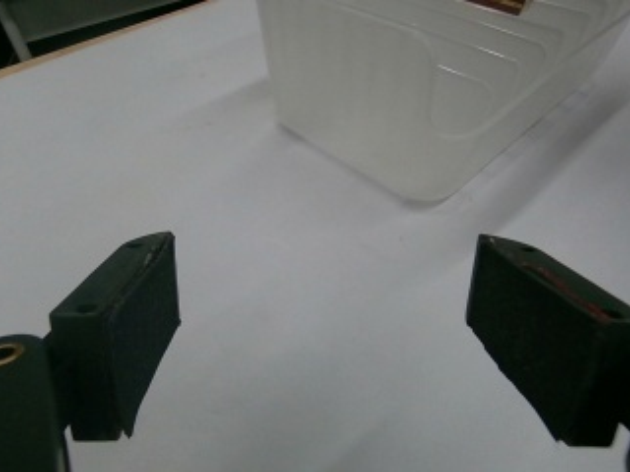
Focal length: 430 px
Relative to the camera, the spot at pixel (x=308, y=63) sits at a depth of 22.3 centimeters.
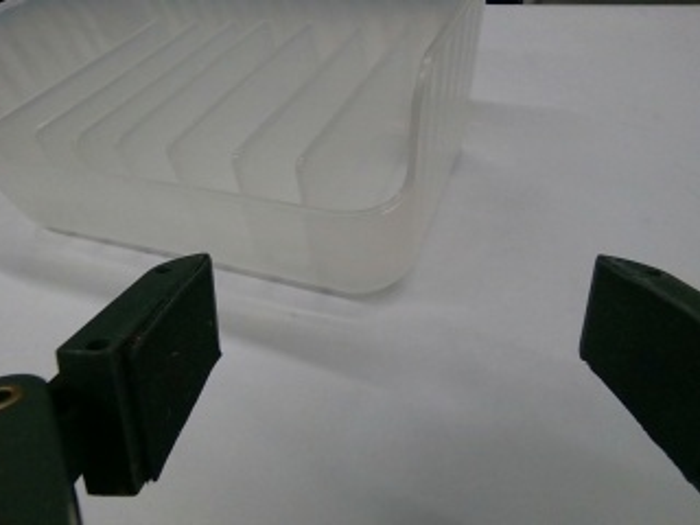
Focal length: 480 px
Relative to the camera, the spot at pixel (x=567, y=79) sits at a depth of 30.1 centimeters.
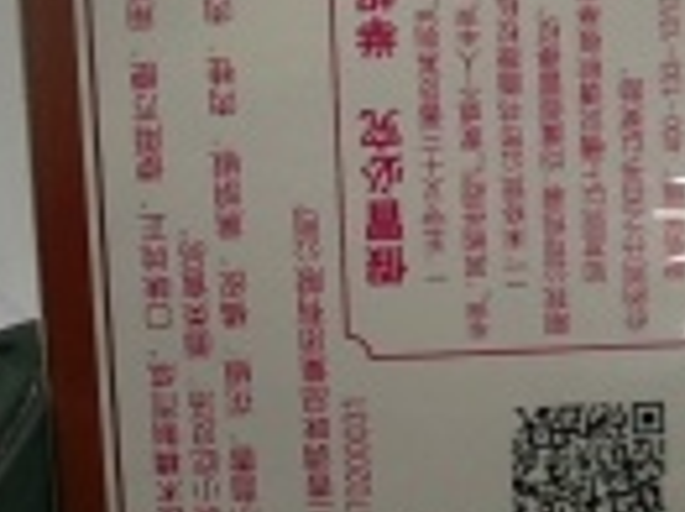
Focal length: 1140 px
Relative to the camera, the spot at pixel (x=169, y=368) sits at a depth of 7.3 centimeters.
